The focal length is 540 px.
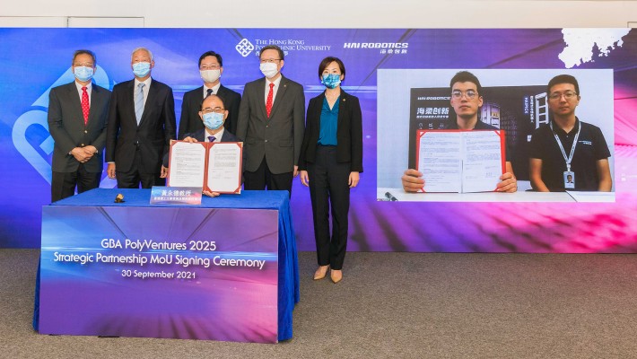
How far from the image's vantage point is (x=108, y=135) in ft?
13.1

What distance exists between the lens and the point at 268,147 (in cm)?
387

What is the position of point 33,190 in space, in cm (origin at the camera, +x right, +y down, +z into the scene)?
(-254, 10, 480)

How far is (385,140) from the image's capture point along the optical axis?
4.80 m

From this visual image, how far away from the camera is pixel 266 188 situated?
4.34 metres

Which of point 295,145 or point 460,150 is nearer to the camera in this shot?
point 295,145

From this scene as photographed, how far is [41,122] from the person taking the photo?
4.76 metres

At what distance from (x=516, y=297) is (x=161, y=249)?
2292 millimetres

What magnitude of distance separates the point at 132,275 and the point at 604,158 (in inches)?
161

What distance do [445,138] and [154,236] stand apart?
2.91 meters

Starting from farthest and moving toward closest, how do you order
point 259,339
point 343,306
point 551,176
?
point 551,176 → point 343,306 → point 259,339

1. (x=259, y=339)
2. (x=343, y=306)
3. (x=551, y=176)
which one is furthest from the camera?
(x=551, y=176)

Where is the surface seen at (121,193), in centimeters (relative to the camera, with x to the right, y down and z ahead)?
(-114, 8, 312)

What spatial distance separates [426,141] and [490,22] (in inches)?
54.1

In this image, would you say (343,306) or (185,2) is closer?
(343,306)

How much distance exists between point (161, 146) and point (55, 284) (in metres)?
1.50

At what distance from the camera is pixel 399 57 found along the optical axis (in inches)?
188

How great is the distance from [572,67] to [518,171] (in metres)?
1.04

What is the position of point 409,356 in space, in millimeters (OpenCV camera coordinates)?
(438, 852, 2584)

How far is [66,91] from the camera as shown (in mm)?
4184

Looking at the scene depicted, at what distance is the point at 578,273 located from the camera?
13.7 ft

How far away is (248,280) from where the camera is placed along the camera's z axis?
268 cm

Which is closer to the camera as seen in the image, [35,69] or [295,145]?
[295,145]
